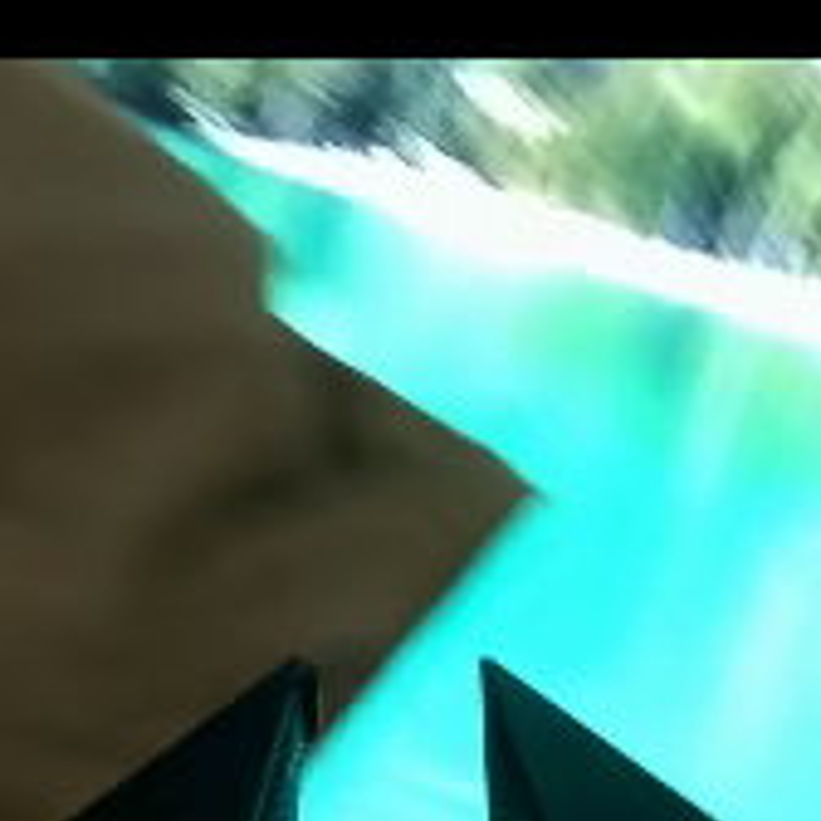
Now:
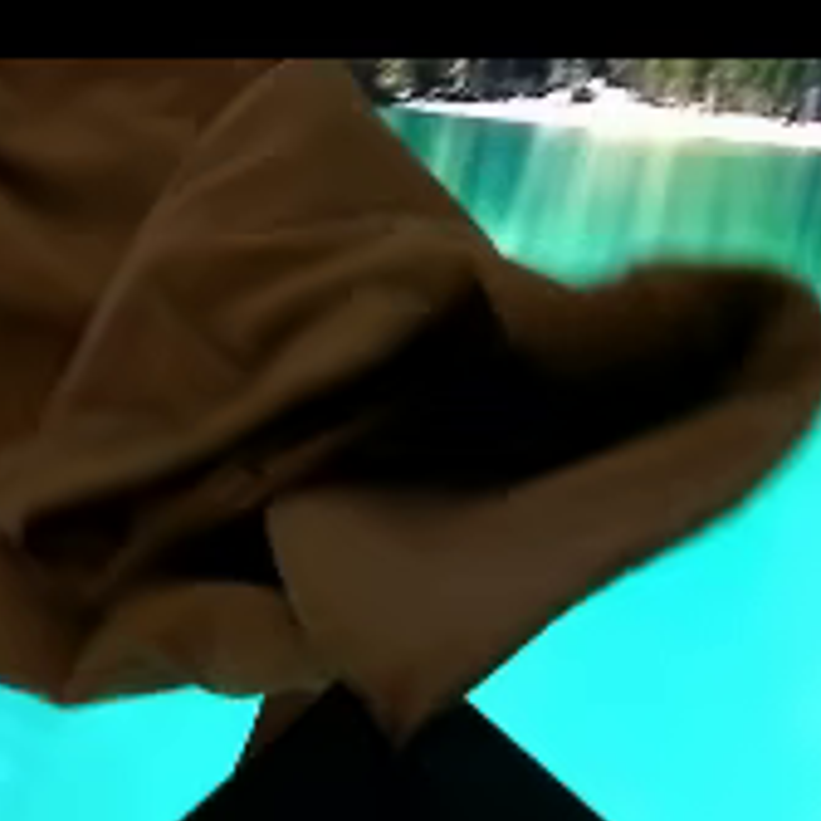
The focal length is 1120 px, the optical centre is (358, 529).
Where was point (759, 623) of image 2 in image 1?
out of view
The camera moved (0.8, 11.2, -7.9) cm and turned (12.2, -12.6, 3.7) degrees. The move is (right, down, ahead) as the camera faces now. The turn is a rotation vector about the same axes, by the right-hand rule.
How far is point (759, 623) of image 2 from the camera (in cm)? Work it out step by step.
Match in image 1: out of view, so can't triangulate
Depth by eye ≈ 35.2 cm
